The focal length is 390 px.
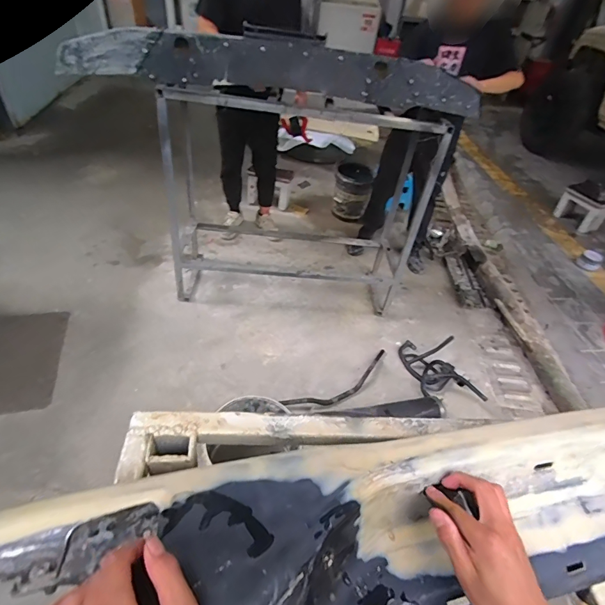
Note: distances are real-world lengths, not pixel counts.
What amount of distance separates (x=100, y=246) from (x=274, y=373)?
4.308 ft

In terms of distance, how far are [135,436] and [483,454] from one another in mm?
447

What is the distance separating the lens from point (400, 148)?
1.908 meters

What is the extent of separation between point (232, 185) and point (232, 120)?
16.98 inches

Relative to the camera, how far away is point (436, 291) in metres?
2.414

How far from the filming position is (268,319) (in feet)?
6.606

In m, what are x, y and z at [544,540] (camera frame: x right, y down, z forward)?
(0.294, 0.289, 0.473)

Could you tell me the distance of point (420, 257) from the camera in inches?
100.24

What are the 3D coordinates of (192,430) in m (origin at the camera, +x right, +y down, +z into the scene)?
(-0.150, 0.175, 0.531)

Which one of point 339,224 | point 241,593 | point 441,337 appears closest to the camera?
point 241,593

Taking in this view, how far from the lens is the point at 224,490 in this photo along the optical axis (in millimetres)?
400

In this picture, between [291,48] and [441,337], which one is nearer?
[291,48]

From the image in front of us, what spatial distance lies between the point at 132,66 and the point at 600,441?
69.04 inches

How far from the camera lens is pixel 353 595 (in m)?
0.401

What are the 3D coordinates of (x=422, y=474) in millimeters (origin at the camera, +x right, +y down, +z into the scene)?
(137, 197, 445)

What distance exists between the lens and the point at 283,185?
272.5 cm

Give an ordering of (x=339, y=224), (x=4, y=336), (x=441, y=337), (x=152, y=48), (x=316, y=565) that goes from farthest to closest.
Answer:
(x=339, y=224), (x=441, y=337), (x=4, y=336), (x=152, y=48), (x=316, y=565)

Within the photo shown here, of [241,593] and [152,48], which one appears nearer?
[241,593]

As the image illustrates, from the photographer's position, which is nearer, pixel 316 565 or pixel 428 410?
pixel 316 565

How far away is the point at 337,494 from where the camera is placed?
1.315 feet

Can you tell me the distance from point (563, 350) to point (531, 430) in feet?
6.289

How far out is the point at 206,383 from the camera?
174.7cm

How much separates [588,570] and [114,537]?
1.767ft
